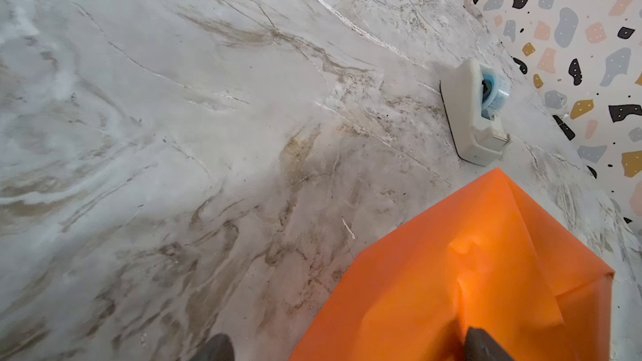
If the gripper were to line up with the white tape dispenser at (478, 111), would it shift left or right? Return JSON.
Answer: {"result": "right"}
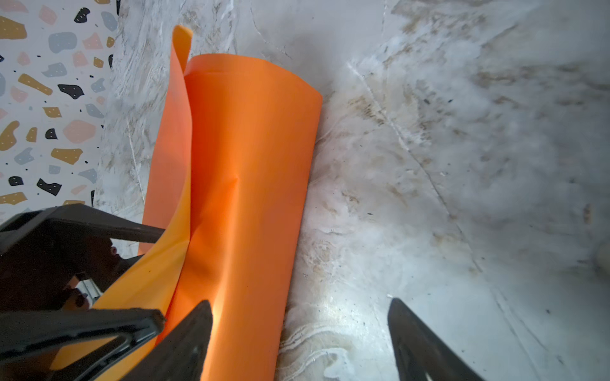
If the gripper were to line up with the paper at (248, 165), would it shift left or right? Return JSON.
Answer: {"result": "left"}
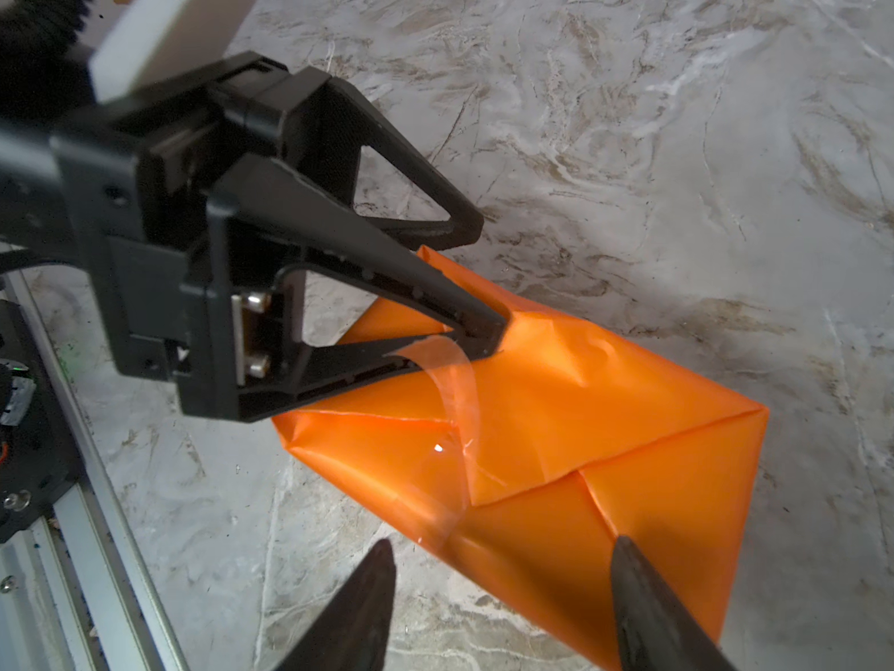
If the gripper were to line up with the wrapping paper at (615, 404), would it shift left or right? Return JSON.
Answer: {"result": "right"}
